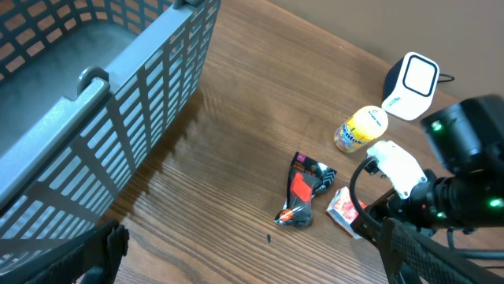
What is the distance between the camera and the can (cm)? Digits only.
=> 43.7
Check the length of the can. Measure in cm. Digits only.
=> 10.9
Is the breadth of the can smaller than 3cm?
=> Nope.
